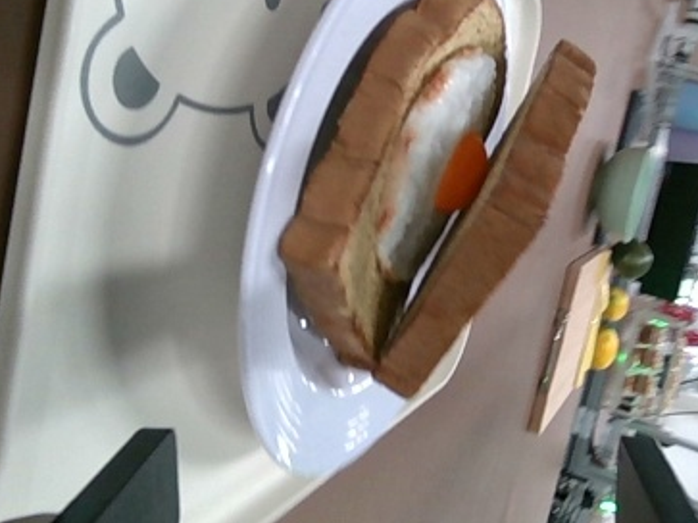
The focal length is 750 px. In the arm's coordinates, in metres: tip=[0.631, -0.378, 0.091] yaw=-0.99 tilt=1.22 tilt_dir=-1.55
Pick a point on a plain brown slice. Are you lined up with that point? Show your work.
Plain brown slice: at (506, 214)
Going straight down, the gripper lands at: (71, 349)
Offset right in the picture ≈ 0.099 m
Offset up in the picture ≈ 0.001 m
Picture right, in the arm's axes = (cos(yaw), sin(yaw)) = (cos(-0.99), sin(-0.99)) = (0.549, -0.836)
Picture up, in the arm's axes = (-sin(yaw), cos(yaw)) = (0.836, 0.549)
Move = offset right × picture right + offset up × picture up = 0.099 × (0.549, -0.836) + 0.001 × (0.836, 0.549) = (0.055, -0.082) m
New position = tip + move = (0.631, -0.378) + (0.055, -0.082) = (0.686, -0.460) m
Length of the move = √(0.055² + (-0.082)²) = 0.099 m
Lined up (within 0.02 m)? 0.099 ≥ 0.02, so no
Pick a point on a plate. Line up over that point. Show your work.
Plate: at (318, 410)
Going straight down, the gripper lands at: (71, 349)
Offset right in the picture ≈ 0.059 m
Offset up in the picture ≈ -0.078 m
Picture right, in the arm's axes = (cos(yaw), sin(yaw)) = (cos(-0.99), sin(-0.99)) = (0.549, -0.836)
Picture up, in the arm's axes = (-sin(yaw), cos(yaw)) = (0.836, 0.549)
Move = offset right × picture right + offset up × picture up = 0.059 × (0.549, -0.836) + (-0.078) × (0.836, 0.549) = (-0.033, -0.092) m
New position = tip + move = (0.631, -0.378) + (-0.033, -0.092) = (0.598, -0.470) m
Length of the move = √((-0.033)² + (-0.092)²) = 0.098 m
Already lined up (within 0.02 m)? 0.098 ≥ 0.02, so no
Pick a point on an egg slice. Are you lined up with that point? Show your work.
Egg slice: at (454, 102)
Going straight down, the gripper lands at: (71, 349)
Offset right in the picture ≈ 0.132 m
Offset up in the picture ≈ 0.019 m
Picture right, in the arm's axes = (cos(yaw), sin(yaw)) = (cos(-0.99), sin(-0.99)) = (0.549, -0.836)
Picture up, in the arm's axes = (-sin(yaw), cos(yaw)) = (0.836, 0.549)
Move = offset right × picture right + offset up × picture up = 0.132 × (0.549, -0.836) + 0.019 × (0.836, 0.549) = (0.088, -0.100) m
New position = tip + move = (0.631, -0.378) + (0.088, -0.100) = (0.719, -0.478) m
Length of the move = √(0.088² + (-0.100)²) = 0.133 m
Lined up (within 0.02 m)? 0.133 ≥ 0.02, so no
